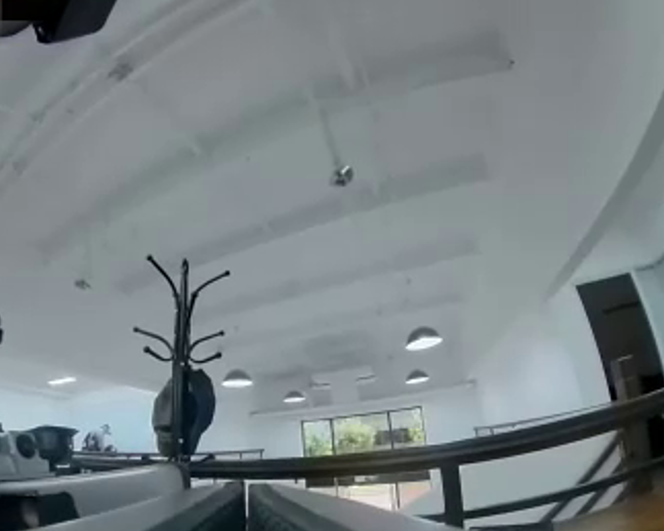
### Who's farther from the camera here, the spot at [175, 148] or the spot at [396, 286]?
spot at [396, 286]

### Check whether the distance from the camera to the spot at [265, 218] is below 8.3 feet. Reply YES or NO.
NO

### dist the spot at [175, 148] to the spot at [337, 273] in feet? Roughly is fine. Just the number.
12

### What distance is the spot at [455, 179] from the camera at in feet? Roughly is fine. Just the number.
15

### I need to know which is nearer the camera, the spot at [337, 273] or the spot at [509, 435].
spot at [509, 435]

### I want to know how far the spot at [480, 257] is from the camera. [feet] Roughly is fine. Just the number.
20

